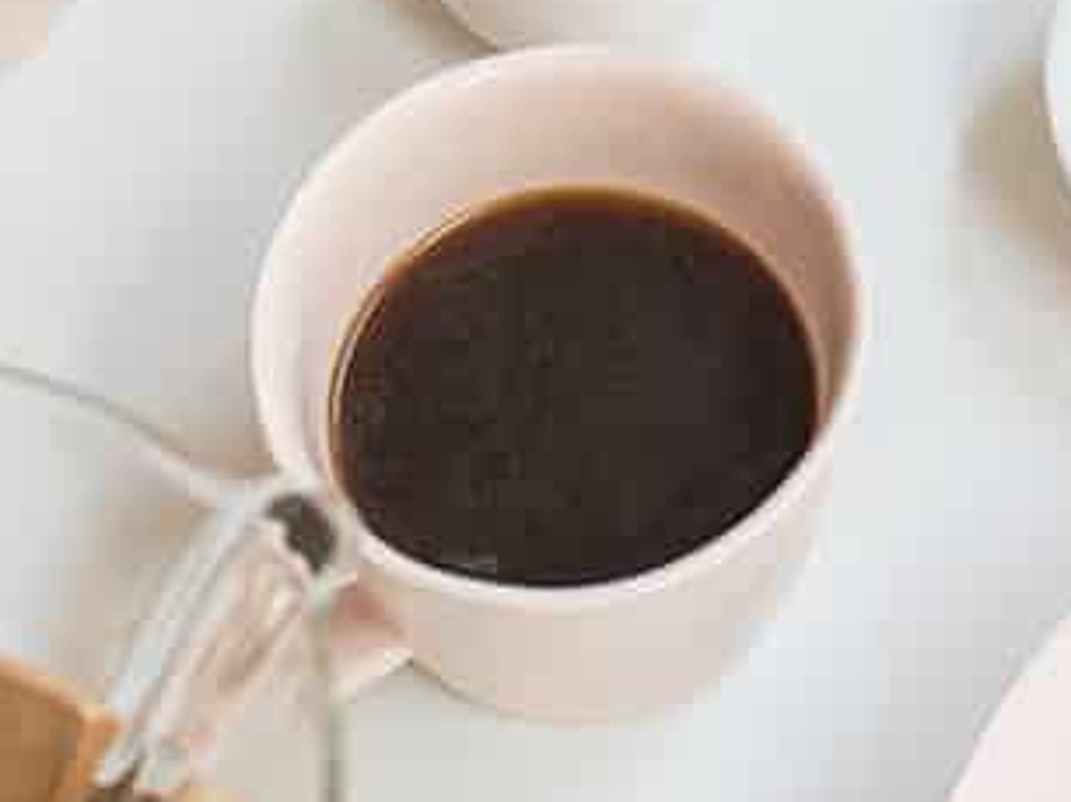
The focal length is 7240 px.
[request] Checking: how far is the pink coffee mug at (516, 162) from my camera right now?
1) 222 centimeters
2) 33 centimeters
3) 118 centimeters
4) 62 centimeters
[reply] 3
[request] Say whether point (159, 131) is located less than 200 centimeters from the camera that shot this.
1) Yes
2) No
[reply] 1
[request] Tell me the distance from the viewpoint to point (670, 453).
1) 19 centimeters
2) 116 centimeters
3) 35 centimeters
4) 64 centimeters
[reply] 2
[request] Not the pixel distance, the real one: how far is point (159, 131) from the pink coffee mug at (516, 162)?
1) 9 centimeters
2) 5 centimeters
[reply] 1
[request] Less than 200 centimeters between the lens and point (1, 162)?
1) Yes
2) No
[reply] 1
